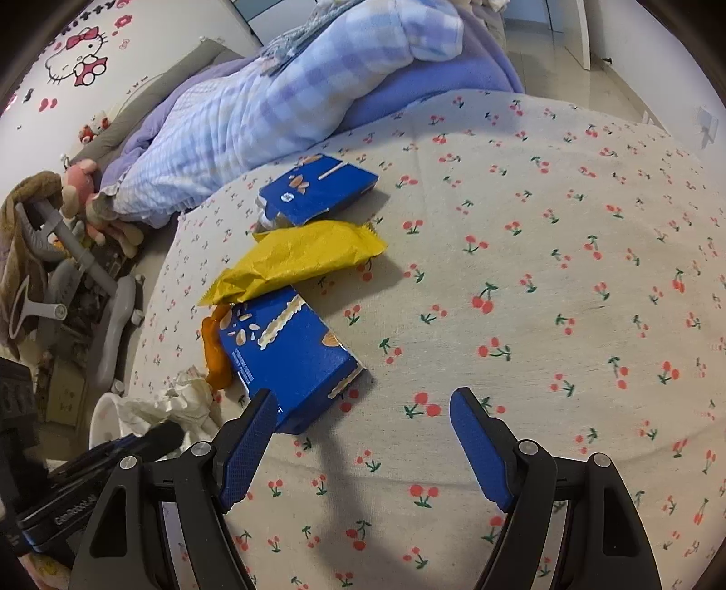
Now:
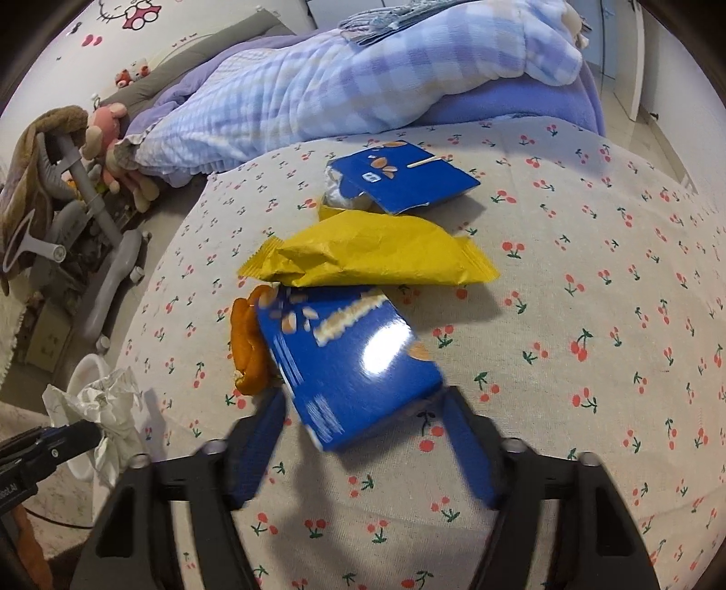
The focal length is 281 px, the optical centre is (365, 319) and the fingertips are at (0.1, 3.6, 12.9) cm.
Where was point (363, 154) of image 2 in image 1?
[285, 176]
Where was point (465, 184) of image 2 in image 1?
[364, 181]
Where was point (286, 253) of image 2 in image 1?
[228, 280]
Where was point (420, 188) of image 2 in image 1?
[325, 196]
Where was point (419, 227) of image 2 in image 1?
[322, 228]
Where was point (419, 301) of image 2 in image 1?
[334, 290]
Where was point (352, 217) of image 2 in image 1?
[270, 237]
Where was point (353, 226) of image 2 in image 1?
[270, 244]
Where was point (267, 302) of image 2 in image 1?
[225, 325]
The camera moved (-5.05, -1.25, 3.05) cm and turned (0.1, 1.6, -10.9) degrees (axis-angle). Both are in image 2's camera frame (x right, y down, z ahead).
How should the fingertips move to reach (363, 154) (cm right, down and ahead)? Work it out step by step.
Same point in image 1: (285, 176)
Lens distortion: too large to triangulate
Depth ~ 18.2 cm
Right of the camera ~ -0.1 cm
Down from the camera ~ -12.2 cm
Offset = (right, down, depth) - fingertips = (-0.1, -12.2, 18.2) - (0.1, 3.6, 12.9) = (-0.2, -15.8, 5.3) cm
Between the fingers? no
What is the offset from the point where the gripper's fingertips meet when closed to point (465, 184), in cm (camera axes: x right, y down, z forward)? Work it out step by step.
Same point in image 1: (364, 181)
Lens distortion: too large to triangulate
Depth ~ 15.5 cm
Right of the camera ~ 6.3 cm
Down from the camera ~ -8.6 cm
Offset = (right, down, depth) - fingertips = (6.3, -8.6, 15.5) - (0.1, 3.6, 12.9) = (6.2, -12.2, 2.6) cm
Between the fingers? no
